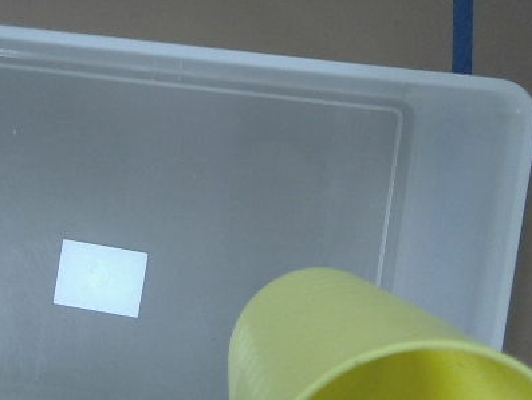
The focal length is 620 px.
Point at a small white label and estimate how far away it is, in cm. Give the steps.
Position in the image: (102, 274)
Edge pixels: (58, 271), (142, 285)
Apparent size = sqrt((142 - 58)^2 + (285 - 271)^2) = 85 px
Physical size: about 4.4 cm
Distance = focal length * physical size / apparent size = 620 * 4.4 / 85 = 32.1 cm
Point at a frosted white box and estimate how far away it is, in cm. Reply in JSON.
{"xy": [168, 93], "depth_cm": 31.4}
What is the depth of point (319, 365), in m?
0.138
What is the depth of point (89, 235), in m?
0.320
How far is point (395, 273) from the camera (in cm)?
31.4
